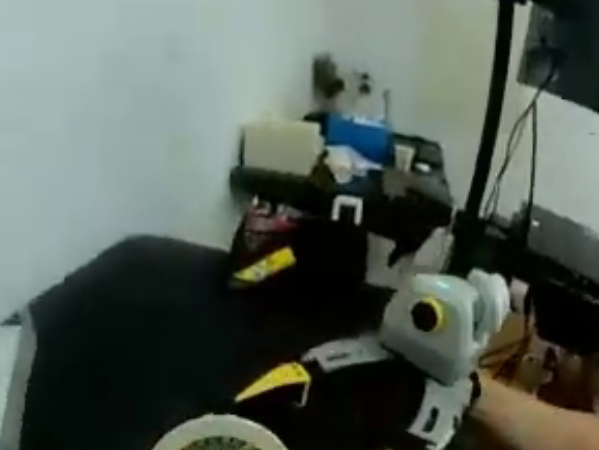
Any pole in view?
Yes
Find a cluttered shelf. Give the pixel, then the depth in centimetres.
<334, 162>, 142.3 centimetres
